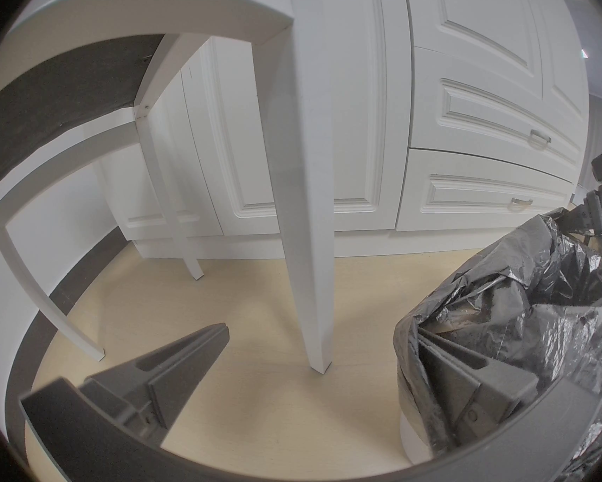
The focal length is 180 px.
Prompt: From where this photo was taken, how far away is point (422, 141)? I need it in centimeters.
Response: 26.4 cm

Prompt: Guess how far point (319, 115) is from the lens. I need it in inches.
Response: 2.6 in

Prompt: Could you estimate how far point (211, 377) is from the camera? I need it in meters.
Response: 0.241 m

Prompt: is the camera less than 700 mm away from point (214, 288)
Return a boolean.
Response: true

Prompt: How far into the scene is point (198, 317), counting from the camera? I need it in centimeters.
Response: 34.1 cm

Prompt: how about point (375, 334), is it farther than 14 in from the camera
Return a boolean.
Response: false

